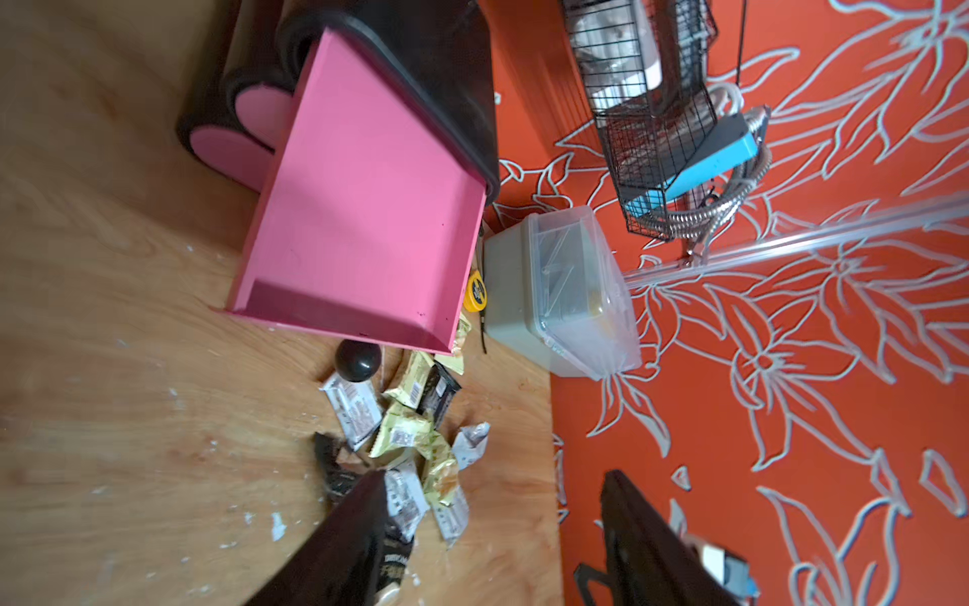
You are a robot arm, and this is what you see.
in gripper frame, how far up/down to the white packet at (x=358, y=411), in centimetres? Down: 14.9 centimetres.
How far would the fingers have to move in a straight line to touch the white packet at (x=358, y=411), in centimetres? 26.2 centimetres.
